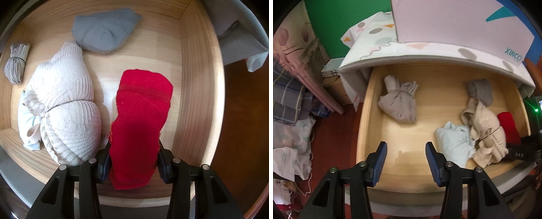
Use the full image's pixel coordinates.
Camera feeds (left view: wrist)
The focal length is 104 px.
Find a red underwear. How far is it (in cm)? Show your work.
Position in the image: (143, 121)
Edges: (111, 126), (159, 134)
Apparent size = √((159 - 111)² + (134 - 126)²) = 49 px
Actual size ≈ 4.3 cm
Depth = focal length × actual size / apparent size = 104 × 4.3 / 49 = 9.1 cm
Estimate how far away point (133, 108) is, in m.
0.086
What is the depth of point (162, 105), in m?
0.088
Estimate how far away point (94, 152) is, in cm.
10.7
